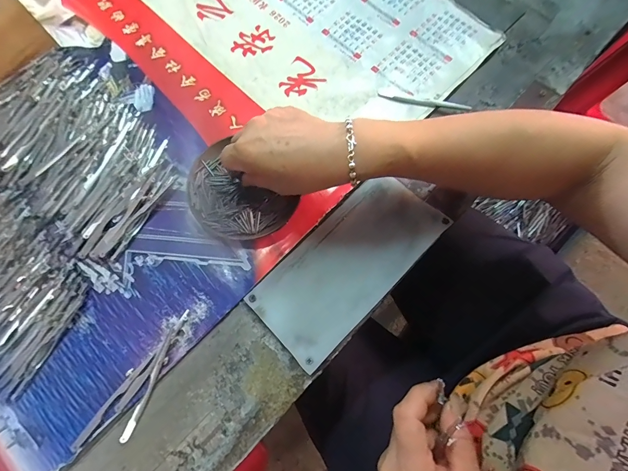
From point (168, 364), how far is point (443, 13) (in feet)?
1.706

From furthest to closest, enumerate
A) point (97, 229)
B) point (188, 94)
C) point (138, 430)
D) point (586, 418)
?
point (188, 94) → point (97, 229) → point (138, 430) → point (586, 418)

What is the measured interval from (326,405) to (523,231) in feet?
2.833

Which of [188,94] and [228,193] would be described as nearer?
[228,193]

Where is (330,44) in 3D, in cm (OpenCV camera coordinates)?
(2.1, -23.8, 41.7)

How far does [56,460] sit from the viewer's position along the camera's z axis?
29.9 cm

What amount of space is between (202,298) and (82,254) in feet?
0.449

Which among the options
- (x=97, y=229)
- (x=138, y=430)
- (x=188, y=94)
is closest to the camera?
(x=138, y=430)

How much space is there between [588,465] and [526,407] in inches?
3.30

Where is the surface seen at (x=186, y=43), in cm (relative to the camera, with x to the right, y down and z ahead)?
(-15.8, -23.9, 41.8)

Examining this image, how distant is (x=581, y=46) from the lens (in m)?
0.404

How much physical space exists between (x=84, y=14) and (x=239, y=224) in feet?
1.204

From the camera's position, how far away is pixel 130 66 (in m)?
0.410

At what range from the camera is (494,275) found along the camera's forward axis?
0.436 metres

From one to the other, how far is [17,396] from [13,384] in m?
0.013

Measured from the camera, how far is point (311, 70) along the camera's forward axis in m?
0.405

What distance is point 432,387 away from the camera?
257 mm

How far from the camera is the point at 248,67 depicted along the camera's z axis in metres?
0.410

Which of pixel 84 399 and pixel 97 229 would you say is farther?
pixel 97 229

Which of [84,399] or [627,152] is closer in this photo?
[627,152]

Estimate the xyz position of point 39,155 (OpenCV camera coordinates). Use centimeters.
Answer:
(-29.4, -8.6, 36.3)

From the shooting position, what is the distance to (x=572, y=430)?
0.242m

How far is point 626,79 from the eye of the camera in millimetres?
655
